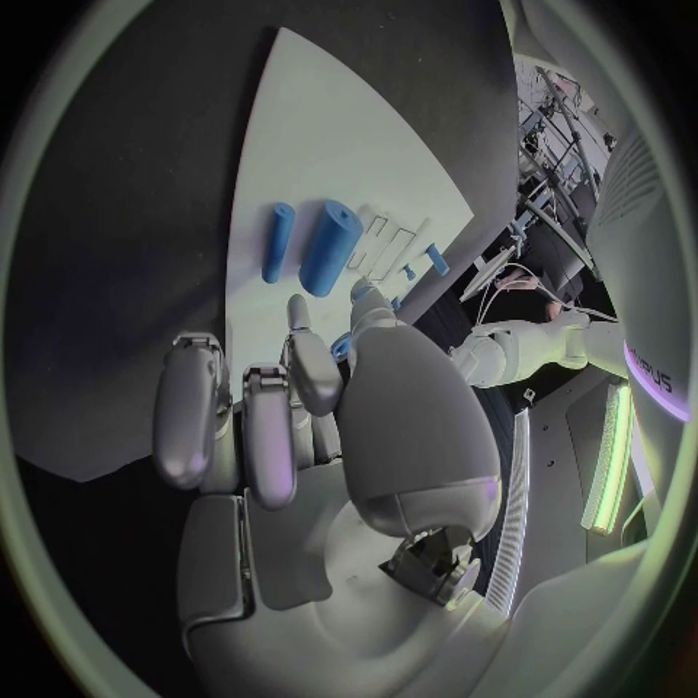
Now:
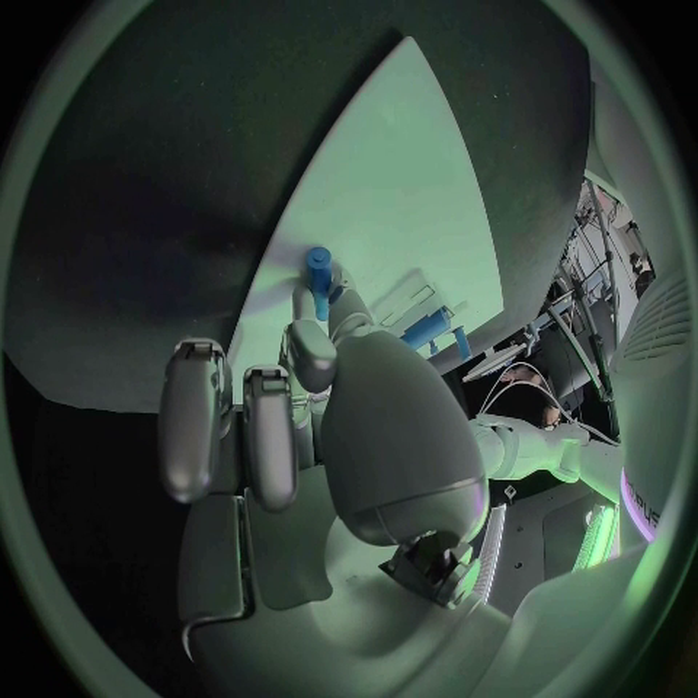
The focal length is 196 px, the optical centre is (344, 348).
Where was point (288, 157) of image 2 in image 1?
[226, 162]
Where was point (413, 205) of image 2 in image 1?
[340, 152]
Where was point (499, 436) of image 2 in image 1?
[497, 342]
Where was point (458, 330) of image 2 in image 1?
[431, 249]
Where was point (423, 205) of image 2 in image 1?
[350, 148]
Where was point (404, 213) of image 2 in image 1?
[335, 161]
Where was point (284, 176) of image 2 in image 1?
[227, 177]
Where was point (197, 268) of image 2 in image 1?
[180, 279]
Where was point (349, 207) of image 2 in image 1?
[286, 177]
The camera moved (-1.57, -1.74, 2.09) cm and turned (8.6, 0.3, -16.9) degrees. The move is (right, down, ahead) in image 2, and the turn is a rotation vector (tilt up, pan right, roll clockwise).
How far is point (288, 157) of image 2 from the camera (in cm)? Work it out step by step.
Same point in image 1: (226, 162)
Lens distortion: too large to triangulate
Depth ≈ 7.0 cm
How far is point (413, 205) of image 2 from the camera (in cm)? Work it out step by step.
Same point in image 1: (340, 152)
Lens distortion: too large to triangulate
Depth ≈ 10.1 cm
